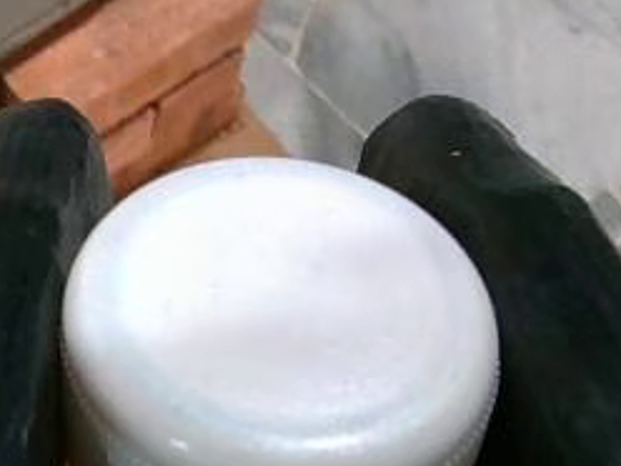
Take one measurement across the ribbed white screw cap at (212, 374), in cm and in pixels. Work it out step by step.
Physical span ≈ 2.7 cm
Edges: (64, 327), (475, 457)
Span in pixels = √((475 - 64)² + (457 - 327)²) = 431 px
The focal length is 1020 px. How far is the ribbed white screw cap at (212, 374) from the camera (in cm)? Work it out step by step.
Depth = focal length × physical span / span in pixels = 1020 × 2.7 / 431 = 6.4 cm
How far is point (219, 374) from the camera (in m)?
0.062
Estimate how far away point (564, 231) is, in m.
0.073
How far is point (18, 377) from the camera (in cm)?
6.1
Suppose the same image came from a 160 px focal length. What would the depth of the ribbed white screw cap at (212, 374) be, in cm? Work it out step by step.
Depth = focal length × physical span / span in pixels = 160 × 2.7 / 431 = 1.0 cm
